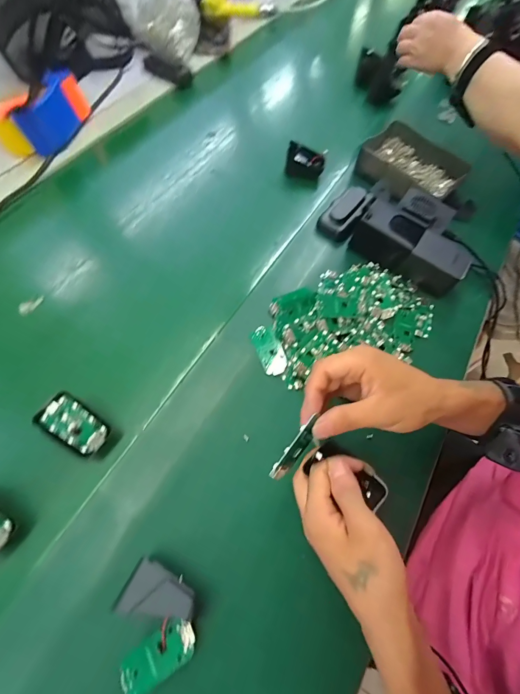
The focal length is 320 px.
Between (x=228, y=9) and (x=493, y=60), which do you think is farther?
(x=228, y=9)

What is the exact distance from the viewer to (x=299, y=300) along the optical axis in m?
0.417

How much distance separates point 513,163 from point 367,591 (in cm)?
71.5

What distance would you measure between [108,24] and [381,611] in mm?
1036

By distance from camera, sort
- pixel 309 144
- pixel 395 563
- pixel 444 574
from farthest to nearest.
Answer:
pixel 309 144
pixel 444 574
pixel 395 563

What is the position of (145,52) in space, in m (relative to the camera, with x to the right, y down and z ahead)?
(-0.233, -0.602, 0.665)

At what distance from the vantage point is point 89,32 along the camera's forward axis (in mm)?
672

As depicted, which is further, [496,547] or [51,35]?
[51,35]

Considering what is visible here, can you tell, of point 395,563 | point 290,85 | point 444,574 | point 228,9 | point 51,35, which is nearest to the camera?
point 395,563

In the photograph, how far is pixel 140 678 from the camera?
0.257 metres

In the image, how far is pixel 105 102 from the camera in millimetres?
703

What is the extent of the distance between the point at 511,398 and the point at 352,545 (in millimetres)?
204

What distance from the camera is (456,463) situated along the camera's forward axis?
1.547ft

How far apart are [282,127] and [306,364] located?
1.517m

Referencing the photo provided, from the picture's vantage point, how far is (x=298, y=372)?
375mm

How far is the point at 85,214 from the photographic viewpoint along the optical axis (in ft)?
2.197

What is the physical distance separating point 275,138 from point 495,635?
5.984ft

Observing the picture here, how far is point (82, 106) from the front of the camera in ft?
1.862

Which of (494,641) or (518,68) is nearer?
(494,641)

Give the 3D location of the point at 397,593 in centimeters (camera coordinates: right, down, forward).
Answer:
(9.5, 16.9, 21.2)

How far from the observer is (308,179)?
547 mm

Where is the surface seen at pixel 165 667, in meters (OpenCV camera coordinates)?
(-0.076, 0.261, 0.257)

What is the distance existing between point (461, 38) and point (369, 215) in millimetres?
369
